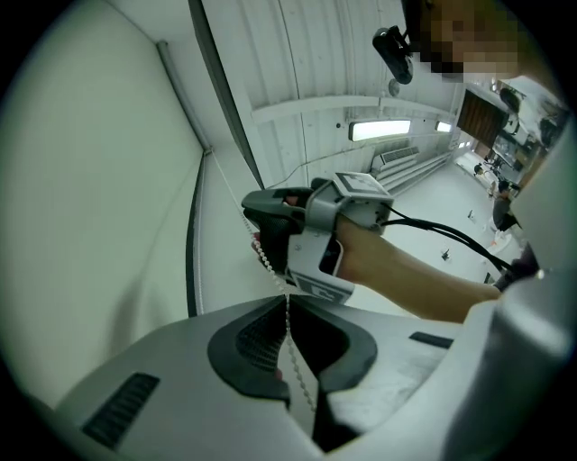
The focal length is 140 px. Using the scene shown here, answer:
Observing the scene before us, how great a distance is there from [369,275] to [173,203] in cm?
42.6

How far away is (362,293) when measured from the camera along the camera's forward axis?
4.923 feet

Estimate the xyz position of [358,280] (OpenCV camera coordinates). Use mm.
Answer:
(73, 53, 130)

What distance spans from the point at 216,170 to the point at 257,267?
545 mm

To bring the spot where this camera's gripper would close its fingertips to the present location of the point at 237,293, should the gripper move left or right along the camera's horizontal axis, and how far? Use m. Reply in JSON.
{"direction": "left", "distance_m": 0.113}

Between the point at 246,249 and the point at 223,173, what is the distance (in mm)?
425

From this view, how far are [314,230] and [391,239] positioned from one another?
2326 mm

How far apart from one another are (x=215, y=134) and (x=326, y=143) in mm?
1284

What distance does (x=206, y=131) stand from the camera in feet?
2.18

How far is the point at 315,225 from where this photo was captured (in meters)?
0.13

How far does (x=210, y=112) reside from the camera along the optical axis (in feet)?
1.97

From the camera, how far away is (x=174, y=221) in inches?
10.49

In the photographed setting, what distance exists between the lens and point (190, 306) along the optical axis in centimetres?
21.1

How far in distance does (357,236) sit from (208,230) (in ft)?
1.24

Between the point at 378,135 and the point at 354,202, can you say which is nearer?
the point at 354,202

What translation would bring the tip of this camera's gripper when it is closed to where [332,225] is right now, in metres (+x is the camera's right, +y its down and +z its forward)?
(0.032, -0.058, 0.013)

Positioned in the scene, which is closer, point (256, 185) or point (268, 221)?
point (268, 221)

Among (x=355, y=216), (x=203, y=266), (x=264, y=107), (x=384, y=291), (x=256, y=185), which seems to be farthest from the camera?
(x=264, y=107)

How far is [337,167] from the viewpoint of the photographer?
180.2 cm

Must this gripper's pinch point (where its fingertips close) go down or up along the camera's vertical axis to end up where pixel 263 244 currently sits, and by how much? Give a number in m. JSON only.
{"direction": "up", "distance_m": 0.036}

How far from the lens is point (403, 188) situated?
2.25m

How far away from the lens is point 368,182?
151 mm

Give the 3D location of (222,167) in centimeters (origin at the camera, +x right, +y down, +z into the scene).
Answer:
(-32.1, -30.5, 57.9)

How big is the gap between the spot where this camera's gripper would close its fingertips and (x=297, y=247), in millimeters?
41

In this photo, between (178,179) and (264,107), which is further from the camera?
(264,107)

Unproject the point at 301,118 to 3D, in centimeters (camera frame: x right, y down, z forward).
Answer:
(12.5, -114.0, 114.6)

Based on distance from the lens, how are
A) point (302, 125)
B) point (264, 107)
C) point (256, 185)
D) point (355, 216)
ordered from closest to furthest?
point (355, 216)
point (256, 185)
point (264, 107)
point (302, 125)
